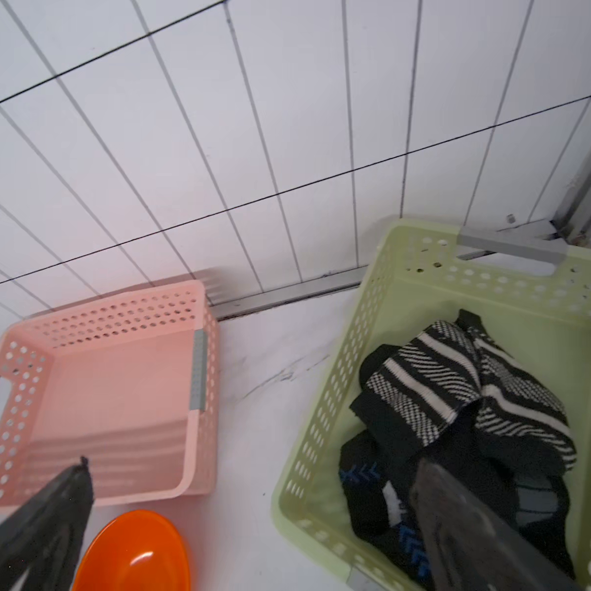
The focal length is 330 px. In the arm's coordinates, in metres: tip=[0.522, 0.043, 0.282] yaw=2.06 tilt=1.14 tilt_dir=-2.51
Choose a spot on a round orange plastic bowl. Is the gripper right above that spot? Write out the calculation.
Round orange plastic bowl: at (136, 555)
Spot straight below the gripper: (333, 537)
Offset right in the image ≈ -0.187 m
Offset up in the image ≈ -0.010 m
Image right, in the arm's axes = (cos(yaw), sin(yaw)) = (cos(2.06), sin(2.06)) = (-0.470, 0.883)
Image up, in the arm's axes = (-sin(yaw), cos(yaw)) = (-0.883, -0.470)
Move = offset right × image right + offset up × image up = -0.187 × (-0.470, 0.883) + (-0.010) × (-0.883, -0.470) = (0.097, -0.160) m
Target = tip + move = (0.522, 0.043) + (0.097, -0.160) = (0.619, -0.117) m
Length of the move = √(0.097² + (-0.160)²) = 0.187 m
Lined up (within 0.02 m)? 0.187 ≥ 0.02, so no
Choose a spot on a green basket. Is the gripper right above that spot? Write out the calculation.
Green basket: at (586, 323)
Spot straight below the gripper: (333, 537)
Offset right in the image ≈ 0.254 m
Offset up in the image ≈ 0.154 m
Image right, in the arm's axes = (cos(yaw), sin(yaw)) = (cos(2.06), sin(2.06)) = (-0.470, 0.883)
Image up, in the arm's axes = (-sin(yaw), cos(yaw)) = (-0.883, -0.470)
Move = offset right × image right + offset up × image up = 0.254 × (-0.470, 0.883) + 0.154 × (-0.883, -0.470) = (-0.255, 0.152) m
Target = tip + move = (0.522, 0.043) + (-0.255, 0.152) = (0.267, 0.195) m
Length of the move = √((-0.255)² + 0.152²) = 0.297 m
Lined up (within 0.02 m)? 0.297 ≥ 0.02, so no
